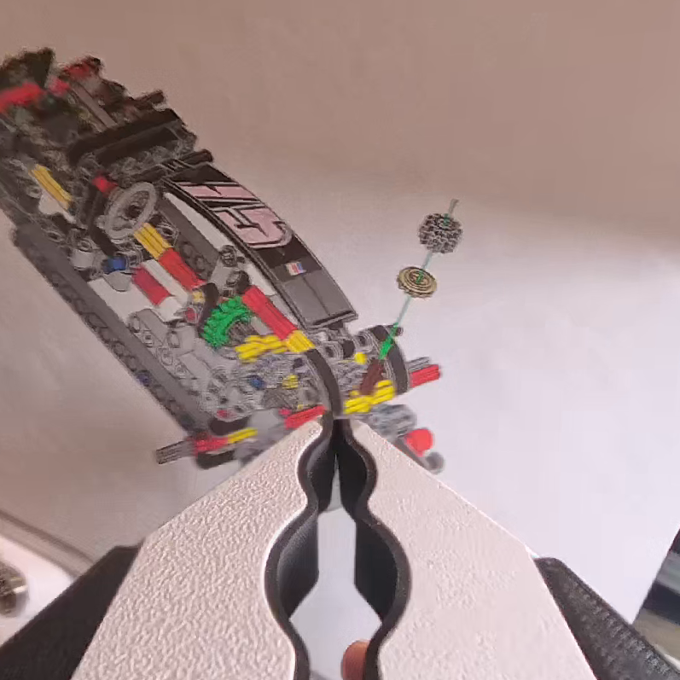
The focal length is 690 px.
I'd like the distance from the camera to point <459, 63>. around 7 inches
In three-dimensional space, how far apart are point <257, 247> and point <549, 61>? around 3 inches
Is point <76, 475> more distant from the camera than 20 inches? Yes or no? no
how about point <420, 408>, is it farther than 9 inches from the camera
Yes or no? no
please estimate depth for point <549, 61> around 7 inches
What depth does the camera see point <192, 514> at? around 4 inches
Depth to point <555, 104>, please. around 7 inches
Guess how far point <257, 247> is from the lens. around 7 inches
